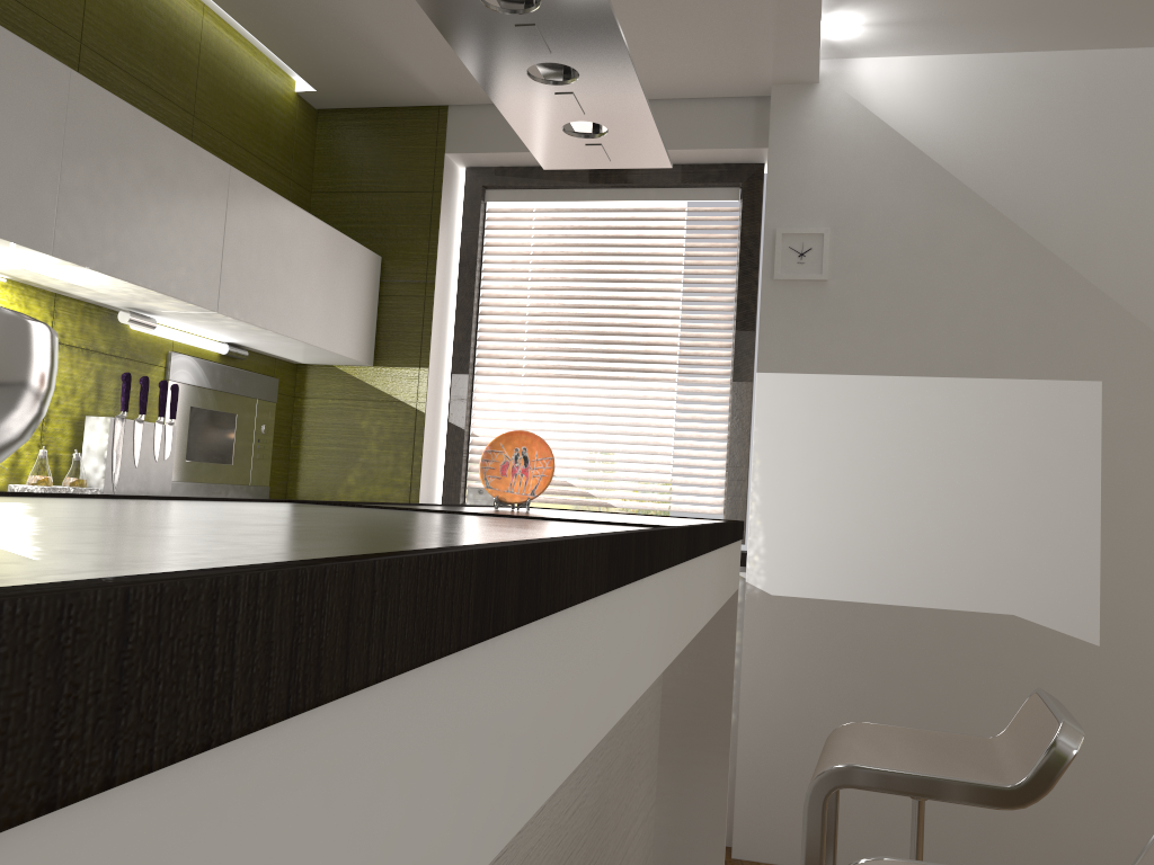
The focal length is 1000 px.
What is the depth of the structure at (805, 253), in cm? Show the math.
Edge pixels: (775, 253), (829, 253)
True size ≈ 18.7 cm
Size in pixels = 829 - 775 = 54 px
Distance = focal length · true size / size in pixels = 1000 · 18.7 / 54 = 346.3 cm
